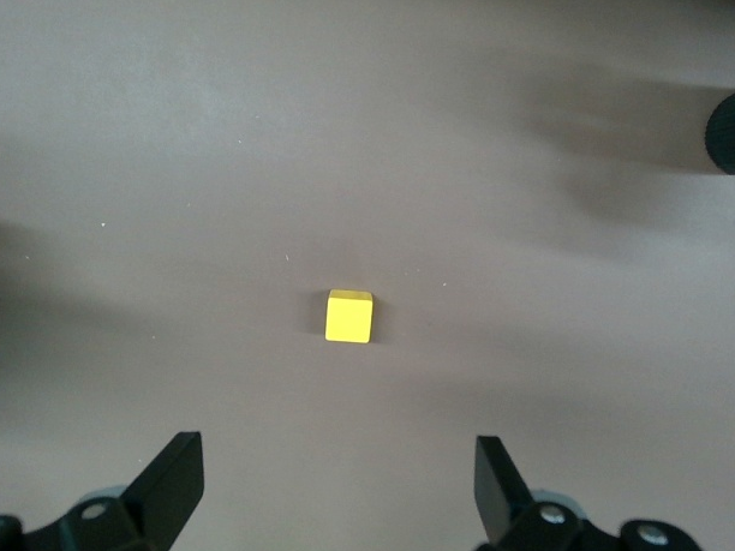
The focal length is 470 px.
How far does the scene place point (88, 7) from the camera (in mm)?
511

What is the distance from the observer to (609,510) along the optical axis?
60.6cm

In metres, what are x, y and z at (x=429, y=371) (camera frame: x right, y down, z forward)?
(0.077, 0.120, 0.577)

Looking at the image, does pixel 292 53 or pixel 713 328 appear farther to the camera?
pixel 713 328

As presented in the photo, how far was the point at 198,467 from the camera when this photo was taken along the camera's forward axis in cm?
15.2

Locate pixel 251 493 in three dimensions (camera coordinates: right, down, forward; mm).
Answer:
(-152, 287, 607)

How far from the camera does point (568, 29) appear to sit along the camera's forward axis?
0.508 meters

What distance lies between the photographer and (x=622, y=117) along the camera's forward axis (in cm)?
52.2

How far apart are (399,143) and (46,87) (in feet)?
1.324

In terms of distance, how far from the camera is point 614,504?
23.80 inches

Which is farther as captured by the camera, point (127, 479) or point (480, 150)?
point (127, 479)

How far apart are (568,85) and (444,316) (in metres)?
0.299

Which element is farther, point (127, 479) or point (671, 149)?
point (127, 479)

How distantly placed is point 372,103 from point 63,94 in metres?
0.351

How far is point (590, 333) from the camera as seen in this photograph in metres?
0.565

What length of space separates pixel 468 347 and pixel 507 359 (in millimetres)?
51

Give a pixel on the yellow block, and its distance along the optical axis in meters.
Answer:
(348, 318), 0.519 meters

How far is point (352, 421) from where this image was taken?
589 mm
